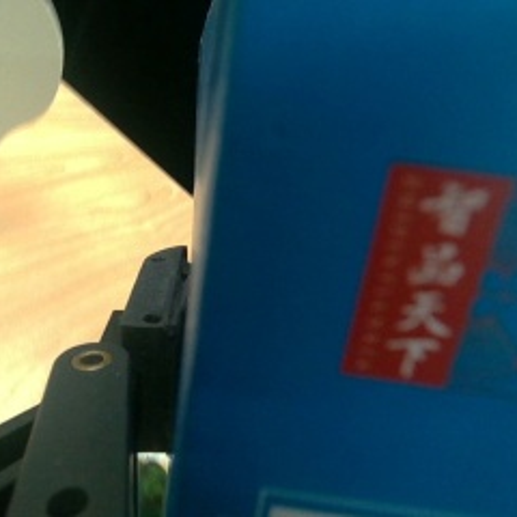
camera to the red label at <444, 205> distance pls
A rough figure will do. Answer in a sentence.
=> The red label at <444, 205> is at a depth of 5 centimeters.
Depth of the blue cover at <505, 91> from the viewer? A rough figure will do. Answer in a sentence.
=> The blue cover at <505, 91> lies at roughly 5 centimeters from the camera.
